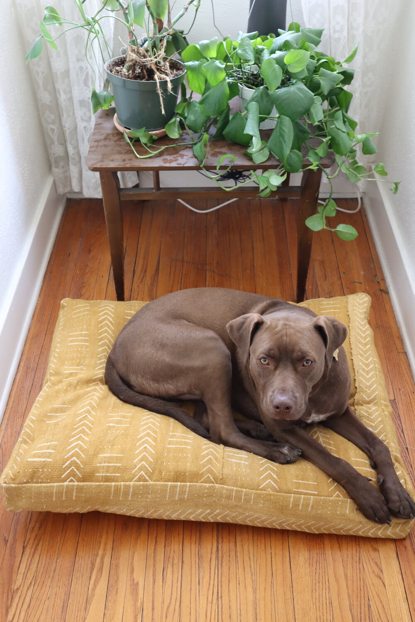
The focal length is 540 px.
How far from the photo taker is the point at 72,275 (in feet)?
8.95

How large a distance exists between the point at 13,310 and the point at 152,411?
2.69 ft

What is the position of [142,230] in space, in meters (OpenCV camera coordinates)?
(-0.36, -0.45, 2.98)

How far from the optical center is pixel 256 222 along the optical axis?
302 centimetres

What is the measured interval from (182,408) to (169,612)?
683 mm

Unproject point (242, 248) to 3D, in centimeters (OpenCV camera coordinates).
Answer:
(19, -34, 287)

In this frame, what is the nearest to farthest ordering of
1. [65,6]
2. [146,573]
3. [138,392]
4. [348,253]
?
[146,573] → [138,392] → [65,6] → [348,253]

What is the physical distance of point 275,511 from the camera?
1.68m

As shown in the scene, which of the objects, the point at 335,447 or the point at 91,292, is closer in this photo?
the point at 335,447

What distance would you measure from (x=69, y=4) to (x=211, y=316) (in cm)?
154

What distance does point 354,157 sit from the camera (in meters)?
2.05

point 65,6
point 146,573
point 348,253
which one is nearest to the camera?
point 146,573

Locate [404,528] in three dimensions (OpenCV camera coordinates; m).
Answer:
(0.62, 0.69, 1.69)

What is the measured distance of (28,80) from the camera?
263 centimetres

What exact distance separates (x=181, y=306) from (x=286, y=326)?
0.50 m

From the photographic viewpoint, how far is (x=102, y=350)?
2.18 metres

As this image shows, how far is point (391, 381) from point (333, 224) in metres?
1.09

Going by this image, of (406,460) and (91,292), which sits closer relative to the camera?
(406,460)

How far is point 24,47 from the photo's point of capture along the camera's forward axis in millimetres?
2549

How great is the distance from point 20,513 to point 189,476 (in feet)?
2.01

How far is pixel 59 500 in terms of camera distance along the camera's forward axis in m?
1.69

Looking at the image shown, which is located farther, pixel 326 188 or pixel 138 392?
pixel 326 188

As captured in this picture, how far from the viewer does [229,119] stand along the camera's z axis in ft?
6.94
